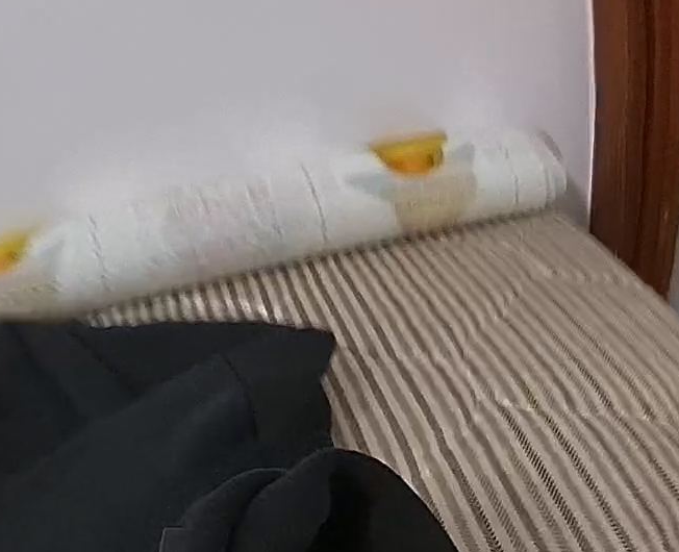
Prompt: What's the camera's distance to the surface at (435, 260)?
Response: 336 mm

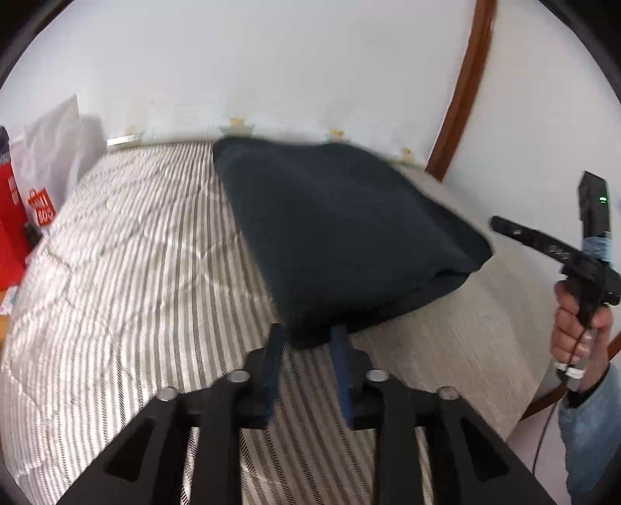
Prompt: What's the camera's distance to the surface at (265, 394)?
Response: 69 mm

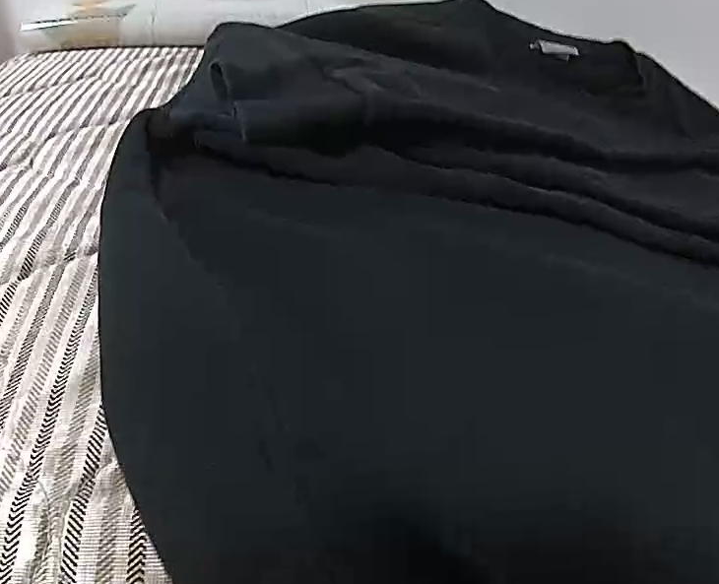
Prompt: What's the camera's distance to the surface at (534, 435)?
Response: 153 mm

